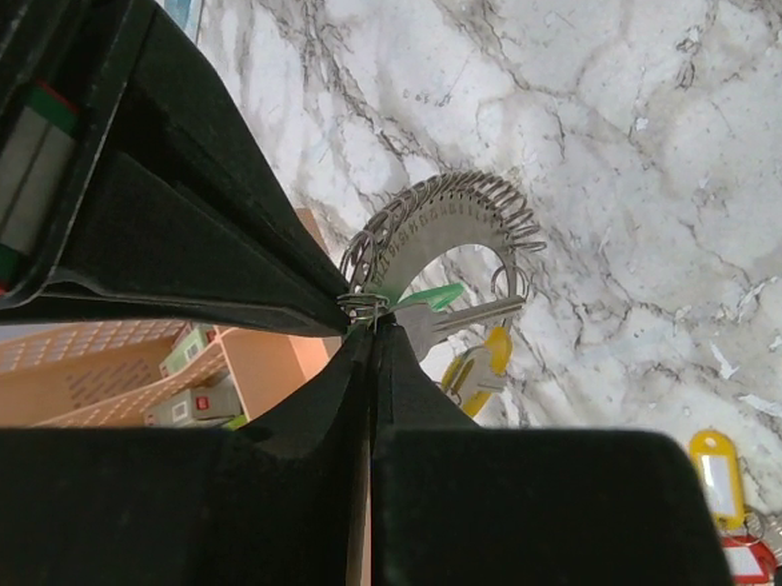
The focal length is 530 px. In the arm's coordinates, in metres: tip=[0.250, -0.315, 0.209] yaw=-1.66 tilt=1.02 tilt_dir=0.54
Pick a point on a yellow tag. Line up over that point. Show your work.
Yellow tag: pixel (711, 451)
Going straight down, the gripper lands at: (429, 325)
Error right in the image ≈ 0.046 m
Error up in the image ≈ -0.088 m
Image right, in the arm's axes = (cos(yaw), sin(yaw)) = (cos(-1.66), sin(-1.66)) = (-0.089, -0.996)
Image up, in the arm's axes = (-sin(yaw), cos(yaw)) = (0.996, -0.089)
Move = error right × image right + error up × image up = 0.046 × (-0.089, -0.996) + (-0.088) × (0.996, -0.089) = (-0.092, -0.038) m
New position = tip + move = (0.250, -0.315) + (-0.092, -0.038) = (0.158, -0.353) m
Distance to move = √((-0.092)² + (-0.038)²) = 0.100 m
Lined up to begin with (within 0.02 m)? 0.100 ≥ 0.02, so no
